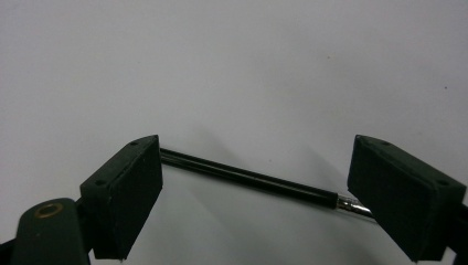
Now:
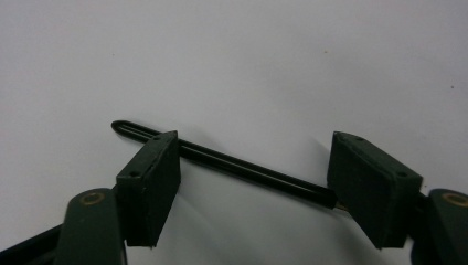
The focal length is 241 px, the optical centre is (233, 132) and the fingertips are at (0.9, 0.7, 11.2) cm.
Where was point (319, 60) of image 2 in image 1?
[322, 65]
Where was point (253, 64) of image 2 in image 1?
[258, 70]
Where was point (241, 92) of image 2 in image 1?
[247, 96]
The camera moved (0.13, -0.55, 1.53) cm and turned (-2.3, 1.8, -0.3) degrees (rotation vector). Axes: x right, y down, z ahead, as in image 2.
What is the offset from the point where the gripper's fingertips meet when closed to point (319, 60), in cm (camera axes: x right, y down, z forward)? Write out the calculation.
Match in image 1: (322, 65)
Lens distortion: small
Without the rotation = (322, 65) rotated by (2.3, -1.8, 0.3) degrees = (315, 56)
Disparity in x = 315 - 319 = -4 px, too small to triangulate
Estimated depth ≈ 12.4 cm
Right of the camera = (x - centre x) * depth / focal length = (319 - 233) * 12.4 / 241 = 4.4 cm
Down from the camera = (y - centre y) * depth / focal length = (60 - 132) * 12.4 / 241 = -3.7 cm
Offset = (right, down, depth) - fingertips = (4.4, -3.7, 12.4) - (0.9, 0.7, 11.2) = (3.5, -4.4, 1.2) cm
Between the fingers? no
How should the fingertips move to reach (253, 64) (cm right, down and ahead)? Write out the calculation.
Match in image 1: (258, 70)
Lens distortion: small
Without the rotation = (258, 70) rotated by (2.3, -1.8, 0.3) degrees = (251, 60)
Disparity in y = 60 - 64 = -4 px, too small to triangulate
Estimated depth ≈ 12.3 cm
Right of the camera = (x - centre x) * depth / focal length = (253 - 233) * 12.3 / 241 = 1.0 cm
Down from the camera = (y - centre y) * depth / focal length = (64 - 132) * 12.3 / 241 = -3.5 cm
Offset = (right, down, depth) - fingertips = (1.0, -3.5, 12.3) - (0.9, 0.7, 11.2) = (0.1, -4.2, 1.1) cm
Between the fingers? no
